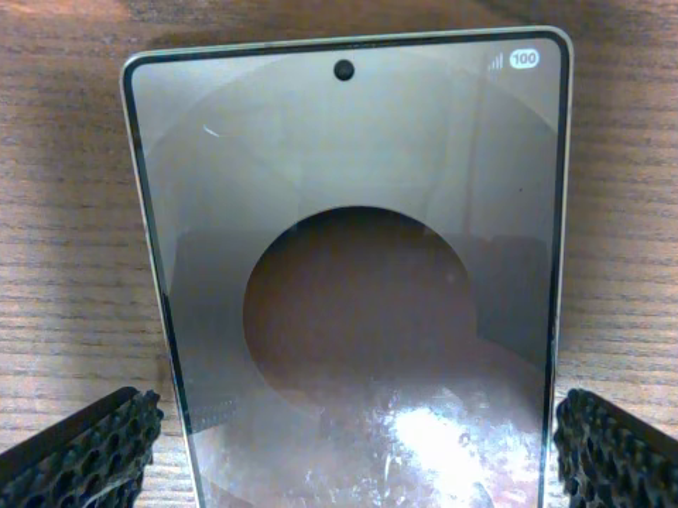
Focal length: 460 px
Prompt: Any idea how far point (312, 192) is from point (650, 377), in centimetres?
Response: 9 cm.

Prompt: From where this photo was taken, how far away is point (478, 401), in centimetres?
Response: 10 cm.

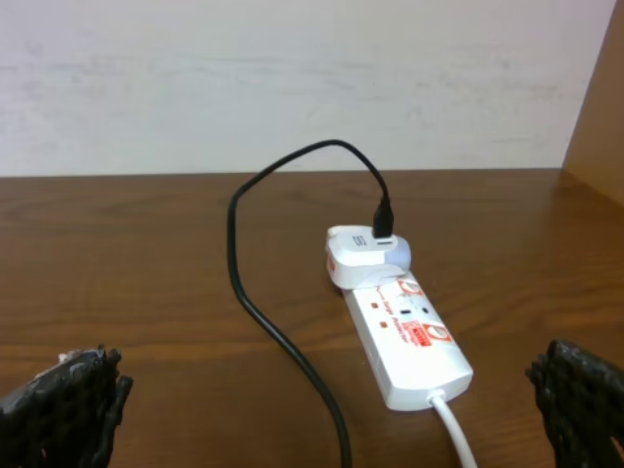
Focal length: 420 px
Prompt: Any idea how far point (373, 129) is from point (146, 306), in centimetres?
Response: 41 cm.

Prompt: From where this photo was taken, how far away is point (438, 224), in centimetres?
Response: 52 cm.

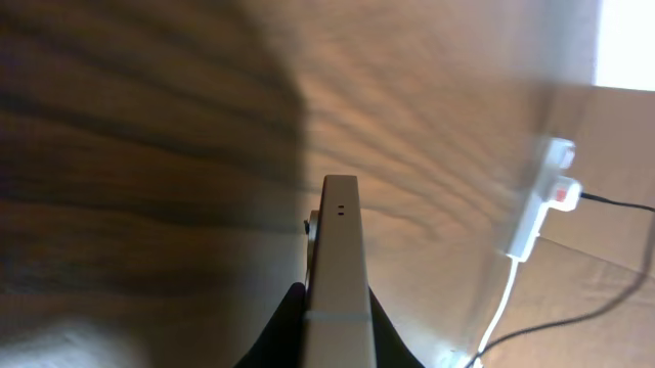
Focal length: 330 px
Prompt: Any idea how far point (87, 163) is from point (563, 96), in centimetres?
Response: 59 cm.

Prompt: From where this photo was taken, how far away is point (563, 96), in centimetres?
Response: 49 cm.

